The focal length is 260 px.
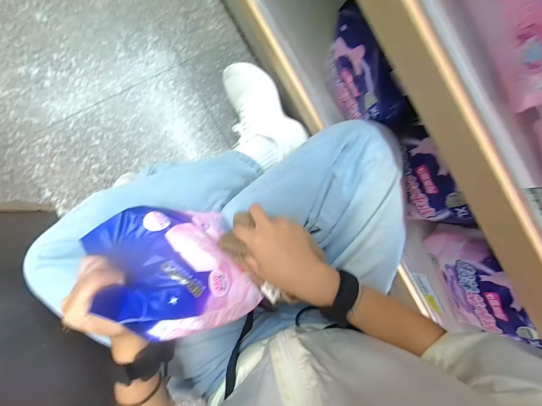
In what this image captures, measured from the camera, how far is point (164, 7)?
0.598 meters

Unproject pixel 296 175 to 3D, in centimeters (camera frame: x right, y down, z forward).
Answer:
(3.6, -3.9, 36.7)

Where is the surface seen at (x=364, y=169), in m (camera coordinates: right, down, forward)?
(0.116, -0.042, 0.326)

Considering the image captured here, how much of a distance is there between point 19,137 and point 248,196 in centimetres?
51.2

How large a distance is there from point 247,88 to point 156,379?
494 millimetres

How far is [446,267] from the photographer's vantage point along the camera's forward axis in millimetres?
419

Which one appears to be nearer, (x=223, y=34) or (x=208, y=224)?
(x=208, y=224)

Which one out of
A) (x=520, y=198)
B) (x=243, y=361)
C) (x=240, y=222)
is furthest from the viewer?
(x=243, y=361)

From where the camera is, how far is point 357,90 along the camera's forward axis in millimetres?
371

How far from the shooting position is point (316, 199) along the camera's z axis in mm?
357

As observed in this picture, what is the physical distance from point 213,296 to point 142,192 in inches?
8.33

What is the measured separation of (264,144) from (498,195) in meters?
0.355

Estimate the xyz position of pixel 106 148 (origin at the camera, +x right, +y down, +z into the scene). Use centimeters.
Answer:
(-35.2, -11.6, 56.0)

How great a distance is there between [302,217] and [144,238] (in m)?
0.205

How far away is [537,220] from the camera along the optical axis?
0.206m

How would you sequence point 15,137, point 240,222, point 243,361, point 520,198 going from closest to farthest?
point 520,198 < point 240,222 < point 243,361 < point 15,137

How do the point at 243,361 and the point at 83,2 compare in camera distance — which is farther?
the point at 83,2

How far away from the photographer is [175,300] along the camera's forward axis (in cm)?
25.7

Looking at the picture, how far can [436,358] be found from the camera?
283 mm

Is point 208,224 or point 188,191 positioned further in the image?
point 188,191

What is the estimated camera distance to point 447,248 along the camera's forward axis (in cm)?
42.1

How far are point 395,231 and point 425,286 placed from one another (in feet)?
0.421

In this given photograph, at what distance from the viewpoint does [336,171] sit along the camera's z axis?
1.090 ft
